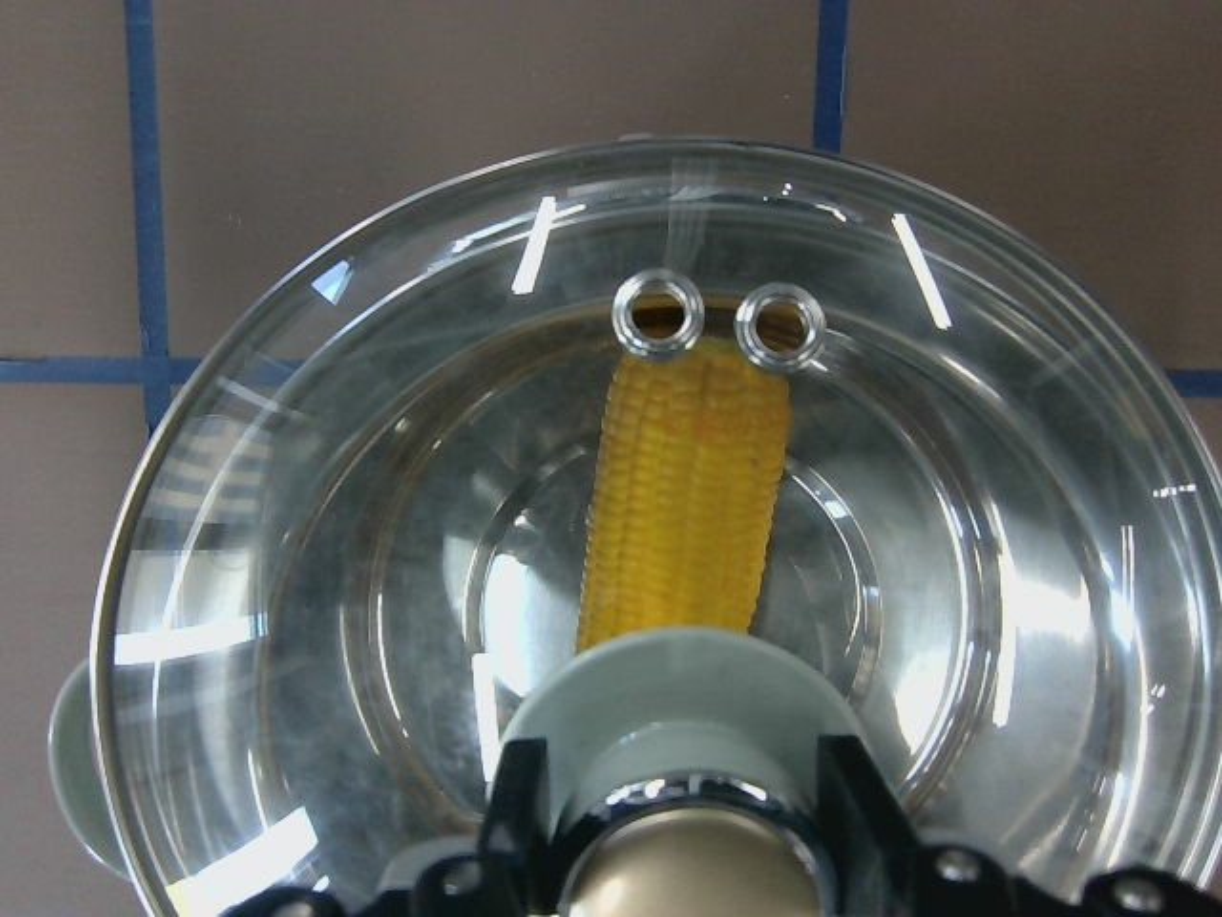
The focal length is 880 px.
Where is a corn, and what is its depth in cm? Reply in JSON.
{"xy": [694, 425], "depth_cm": 22.9}
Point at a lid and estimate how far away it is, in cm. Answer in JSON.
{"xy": [340, 583], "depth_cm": 22.8}
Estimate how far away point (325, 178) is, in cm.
31.2
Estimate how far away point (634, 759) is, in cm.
14.4
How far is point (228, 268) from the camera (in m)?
0.32
